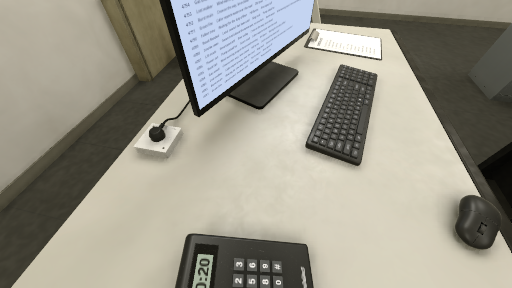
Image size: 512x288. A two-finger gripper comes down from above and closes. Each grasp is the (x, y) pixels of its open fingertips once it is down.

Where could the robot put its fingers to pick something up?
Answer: [[448, 211], [499, 237]]

